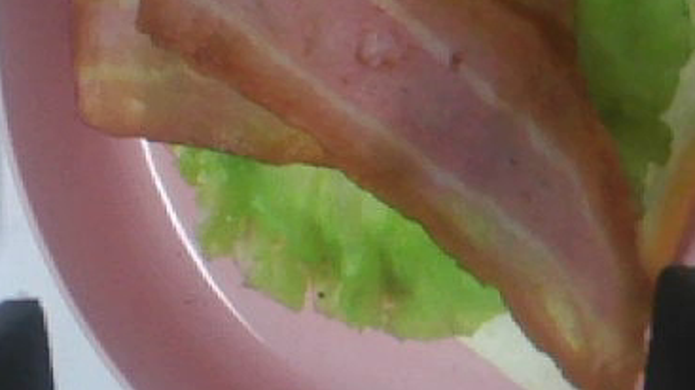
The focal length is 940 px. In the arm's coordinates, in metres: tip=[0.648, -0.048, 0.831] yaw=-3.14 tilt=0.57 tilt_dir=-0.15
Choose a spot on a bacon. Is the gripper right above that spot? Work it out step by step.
Bacon: pixel (438, 97)
Where the gripper would land: (472, 228)
Error right in the image ≈ -0.012 m
Error up in the image ≈ 0.019 m
Image right, in the arm's axes = (cos(yaw), sin(yaw)) = (cos(-3.14), sin(-3.14)) = (-1.000, -0.002)
Image up, in the arm's axes = (-sin(yaw), cos(yaw)) = (0.002, -1.000)
Move = error right · image right + error up · image up = -0.012 · (-1.000, -0.002) + 0.019 · (0.002, -1.000) = (0.012, -0.019) m
Goal = tip + move = (0.648, -0.048) + (0.012, -0.019) = (0.660, -0.067) m
Distance to move = √(0.012² + (-0.019)²) = 0.022 m
Lined up (within 0.02 m)? 0.022 ≥ 0.02, so no
